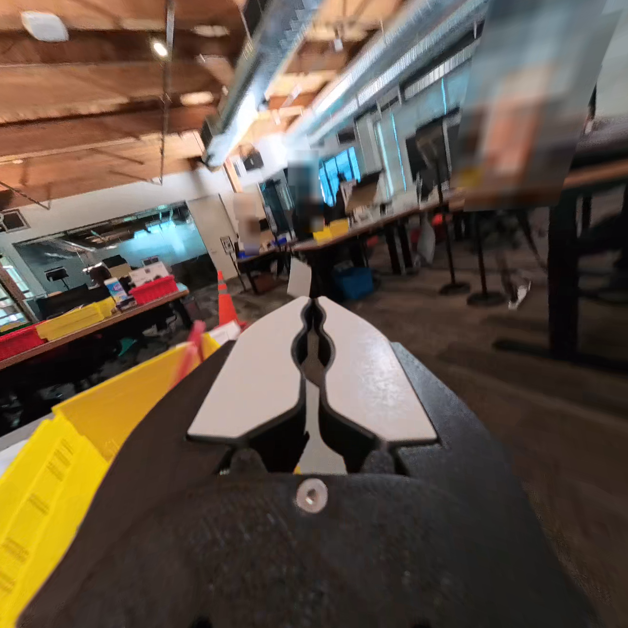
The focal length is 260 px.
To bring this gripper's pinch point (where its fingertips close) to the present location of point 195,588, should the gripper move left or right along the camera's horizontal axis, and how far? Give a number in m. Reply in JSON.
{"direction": "left", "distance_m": 0.017}

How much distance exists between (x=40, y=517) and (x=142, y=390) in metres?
0.17

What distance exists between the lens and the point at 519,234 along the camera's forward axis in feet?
9.53

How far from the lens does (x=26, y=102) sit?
9.806 feet

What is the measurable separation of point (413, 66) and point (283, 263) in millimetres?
3999

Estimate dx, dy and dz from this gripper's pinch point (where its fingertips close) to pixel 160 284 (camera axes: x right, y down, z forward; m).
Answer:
(-1.004, -0.188, 1.573)

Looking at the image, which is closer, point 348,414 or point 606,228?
point 348,414

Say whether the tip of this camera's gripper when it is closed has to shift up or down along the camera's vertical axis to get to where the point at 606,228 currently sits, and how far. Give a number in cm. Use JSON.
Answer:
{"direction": "up", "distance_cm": 38.6}

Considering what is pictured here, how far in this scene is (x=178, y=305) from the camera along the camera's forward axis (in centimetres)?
192.9

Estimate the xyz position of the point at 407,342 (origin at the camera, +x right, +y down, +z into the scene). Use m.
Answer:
(0.623, 0.188, 1.751)

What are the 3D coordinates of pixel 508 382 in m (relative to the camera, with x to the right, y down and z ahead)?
(0.884, 0.310, 1.198)

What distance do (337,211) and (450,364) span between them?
2312mm

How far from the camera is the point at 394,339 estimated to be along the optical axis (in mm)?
1843

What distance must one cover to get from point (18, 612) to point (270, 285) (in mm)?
4604

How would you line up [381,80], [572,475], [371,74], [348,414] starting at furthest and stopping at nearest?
1. [381,80]
2. [371,74]
3. [572,475]
4. [348,414]

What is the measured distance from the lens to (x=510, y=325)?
1.57 m

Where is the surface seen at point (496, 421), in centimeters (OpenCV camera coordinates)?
(72.1, 42.5, 104.1)

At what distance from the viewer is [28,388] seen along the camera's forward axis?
1.68 meters

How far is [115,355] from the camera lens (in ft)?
7.44

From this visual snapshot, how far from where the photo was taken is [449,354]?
1.50 metres

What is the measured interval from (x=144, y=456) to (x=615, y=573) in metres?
1.07

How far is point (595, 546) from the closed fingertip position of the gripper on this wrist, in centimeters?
104.2

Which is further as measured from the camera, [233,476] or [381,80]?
[381,80]

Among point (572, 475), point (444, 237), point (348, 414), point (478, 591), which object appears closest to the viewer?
point (478, 591)

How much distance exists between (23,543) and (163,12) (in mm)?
3996

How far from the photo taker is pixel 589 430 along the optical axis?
2.964ft

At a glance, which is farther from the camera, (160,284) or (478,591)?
(160,284)
